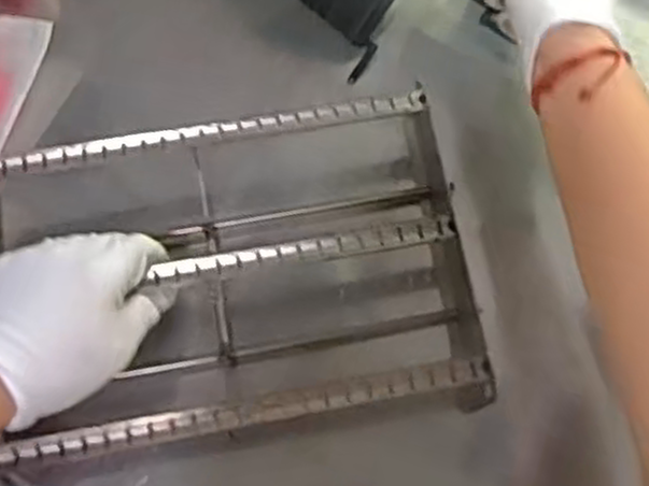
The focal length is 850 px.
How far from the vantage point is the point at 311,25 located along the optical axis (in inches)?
24.44

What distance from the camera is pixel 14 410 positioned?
438 mm

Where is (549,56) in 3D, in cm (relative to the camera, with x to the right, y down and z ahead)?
(12.4, -10.4, 46.0)

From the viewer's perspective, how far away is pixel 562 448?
0.646 meters

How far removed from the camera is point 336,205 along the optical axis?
1.895 feet

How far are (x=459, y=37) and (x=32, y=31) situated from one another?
321mm

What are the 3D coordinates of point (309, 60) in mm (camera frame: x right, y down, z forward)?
(-11, -136, 619)

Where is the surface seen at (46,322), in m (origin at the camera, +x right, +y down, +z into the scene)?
(-0.143, 0.040, 0.444)

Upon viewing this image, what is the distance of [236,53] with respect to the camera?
0.622m

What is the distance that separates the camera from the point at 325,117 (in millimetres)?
540

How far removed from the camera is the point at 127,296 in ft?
1.614

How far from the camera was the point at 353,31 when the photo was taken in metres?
0.628

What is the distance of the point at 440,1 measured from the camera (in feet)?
2.148
